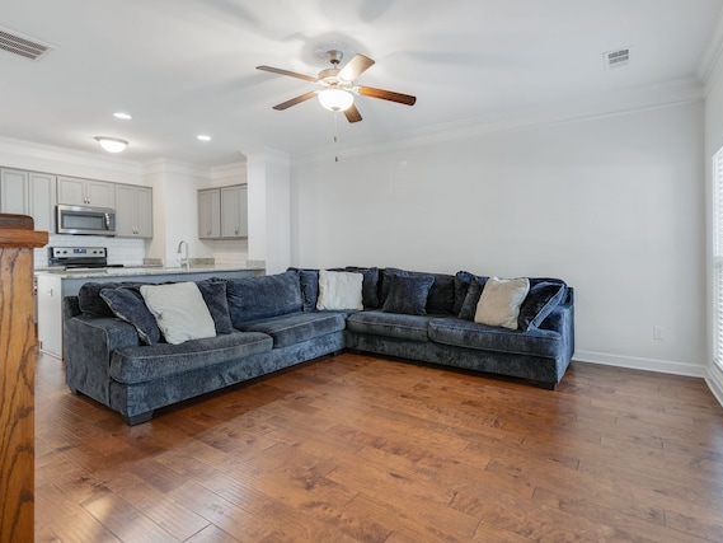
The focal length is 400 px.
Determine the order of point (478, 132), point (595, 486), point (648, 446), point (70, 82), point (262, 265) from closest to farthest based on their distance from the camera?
point (595, 486)
point (648, 446)
point (70, 82)
point (478, 132)
point (262, 265)

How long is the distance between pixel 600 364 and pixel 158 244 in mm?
6507

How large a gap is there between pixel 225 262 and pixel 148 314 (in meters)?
4.21

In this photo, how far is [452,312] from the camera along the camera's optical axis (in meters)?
4.34

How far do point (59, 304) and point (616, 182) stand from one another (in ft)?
18.9

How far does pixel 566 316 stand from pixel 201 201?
5.92 meters

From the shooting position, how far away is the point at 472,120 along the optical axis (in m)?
4.50

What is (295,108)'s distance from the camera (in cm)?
428

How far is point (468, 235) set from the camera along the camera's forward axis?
466 centimetres

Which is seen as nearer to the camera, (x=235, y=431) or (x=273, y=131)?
(x=235, y=431)

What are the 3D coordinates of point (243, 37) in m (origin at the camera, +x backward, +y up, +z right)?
(-2.88, 1.66, -0.84)

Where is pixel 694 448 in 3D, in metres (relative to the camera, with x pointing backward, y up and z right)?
(-2.25, -1.03, 1.93)

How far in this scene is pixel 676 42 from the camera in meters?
2.84

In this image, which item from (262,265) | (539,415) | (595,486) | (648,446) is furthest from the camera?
(262,265)

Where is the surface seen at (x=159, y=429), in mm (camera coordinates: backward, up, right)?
(-2655, -1027, -1312)

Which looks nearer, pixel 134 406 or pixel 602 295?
pixel 134 406

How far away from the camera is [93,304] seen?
10.3 feet

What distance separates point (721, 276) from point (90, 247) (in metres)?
7.64

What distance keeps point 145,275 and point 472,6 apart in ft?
13.7

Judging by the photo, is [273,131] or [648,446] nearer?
[648,446]

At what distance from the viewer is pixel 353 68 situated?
280cm

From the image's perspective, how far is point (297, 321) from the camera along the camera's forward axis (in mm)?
3997

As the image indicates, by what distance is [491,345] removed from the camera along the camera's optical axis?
347cm
